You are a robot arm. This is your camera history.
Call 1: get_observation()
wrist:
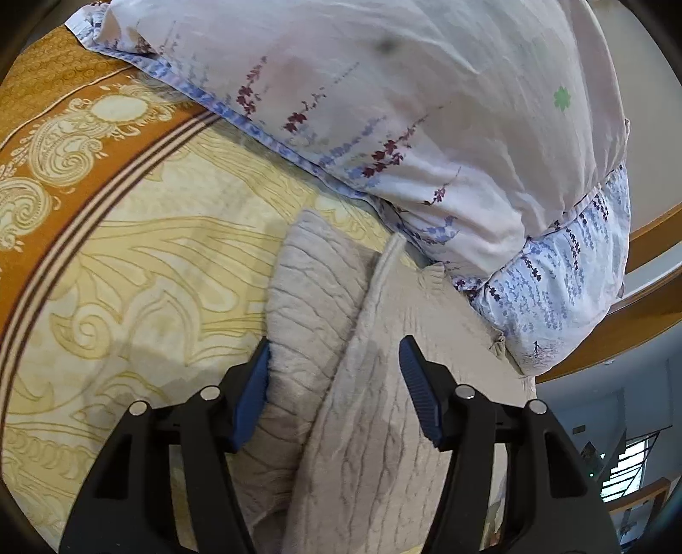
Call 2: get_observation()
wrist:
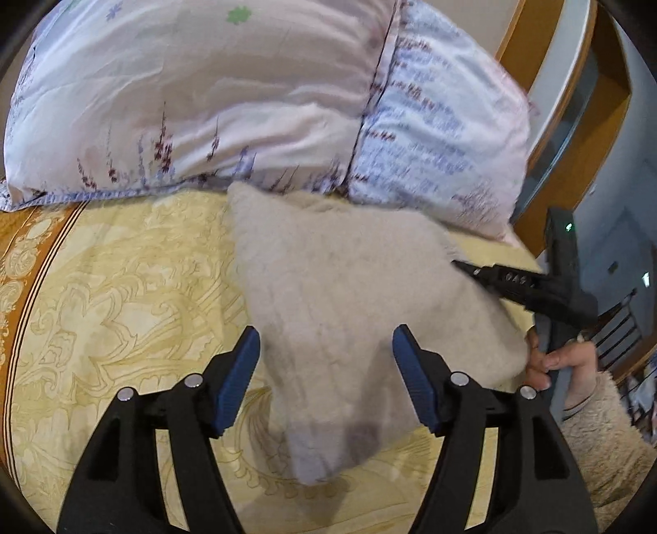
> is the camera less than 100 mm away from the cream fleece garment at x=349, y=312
No.
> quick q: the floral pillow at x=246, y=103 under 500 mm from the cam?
Yes.
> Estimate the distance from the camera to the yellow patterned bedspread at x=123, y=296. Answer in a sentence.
Along the camera's viewing axis, the yellow patterned bedspread at x=123, y=296 is 146 mm out.
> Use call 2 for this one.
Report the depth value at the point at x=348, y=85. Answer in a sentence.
The camera depth at the point at x=348, y=85 is 248 mm.
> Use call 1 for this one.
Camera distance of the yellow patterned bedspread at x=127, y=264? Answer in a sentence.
The yellow patterned bedspread at x=127, y=264 lies at roughly 87 mm from the camera.
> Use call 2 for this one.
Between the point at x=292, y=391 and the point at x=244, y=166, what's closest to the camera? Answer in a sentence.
Of the point at x=292, y=391 and the point at x=244, y=166, nearest the camera position is the point at x=292, y=391.
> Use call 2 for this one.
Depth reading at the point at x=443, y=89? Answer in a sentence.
The camera's distance to the point at x=443, y=89 comes out to 267 mm.
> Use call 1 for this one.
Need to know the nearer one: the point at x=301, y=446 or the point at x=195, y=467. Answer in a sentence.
Checking the point at x=301, y=446 against the point at x=195, y=467, the one with less depth is the point at x=195, y=467.
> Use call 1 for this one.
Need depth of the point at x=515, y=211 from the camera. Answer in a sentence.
The estimated depth of the point at x=515, y=211 from the camera is 218 mm.
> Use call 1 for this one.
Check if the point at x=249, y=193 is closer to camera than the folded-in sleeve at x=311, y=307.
No.
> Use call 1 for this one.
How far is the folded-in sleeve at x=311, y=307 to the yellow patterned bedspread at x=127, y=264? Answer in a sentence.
The distance separating the folded-in sleeve at x=311, y=307 and the yellow patterned bedspread at x=127, y=264 is roughly 90 mm.
